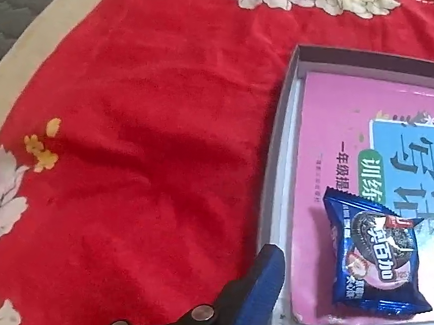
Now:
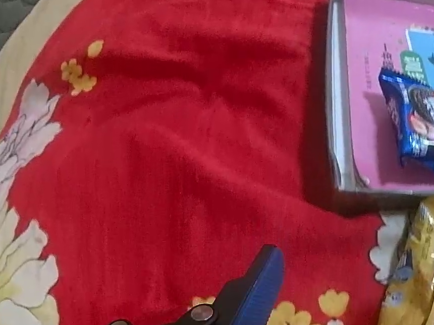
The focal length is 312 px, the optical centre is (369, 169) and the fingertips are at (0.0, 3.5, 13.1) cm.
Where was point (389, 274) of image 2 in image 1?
out of view
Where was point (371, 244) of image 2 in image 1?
out of view
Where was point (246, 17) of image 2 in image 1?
[195, 103]
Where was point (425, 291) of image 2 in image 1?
out of view
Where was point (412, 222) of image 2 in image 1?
out of view
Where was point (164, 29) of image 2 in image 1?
[114, 112]
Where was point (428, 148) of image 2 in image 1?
[364, 291]
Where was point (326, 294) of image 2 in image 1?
out of view
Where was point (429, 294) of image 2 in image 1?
out of view
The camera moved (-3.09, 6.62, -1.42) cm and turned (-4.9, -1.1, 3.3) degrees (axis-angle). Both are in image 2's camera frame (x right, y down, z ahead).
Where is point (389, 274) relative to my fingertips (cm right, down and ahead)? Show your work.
In image 1: out of view, so can't triangulate
Depth by eye ~ 17.1 cm
Right of the camera ~ 1.1 cm
Down from the camera ~ 6.0 cm
Offset = (right, down, depth) - fingertips = (1.1, 6.0, 17.1) - (0.0, 3.5, 13.1) = (1.1, 2.5, 4.0) cm
Would closing now pinch that exact spot? no
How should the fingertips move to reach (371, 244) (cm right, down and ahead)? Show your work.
In image 1: out of view, so can't triangulate
Depth by eye ~ 17.3 cm
Right of the camera = (x - centre x) * depth / focal length = (371 - 369) * 17.3 / 312 = 0.1 cm
Down from the camera = (y - centre y) * depth / focal length = (244 - 169) * 17.3 / 312 = 4.2 cm
Offset = (right, down, depth) - fingertips = (0.1, 4.2, 17.3) - (0.0, 3.5, 13.1) = (0.1, 0.7, 4.2) cm
Would closing now pinch that exact spot? no
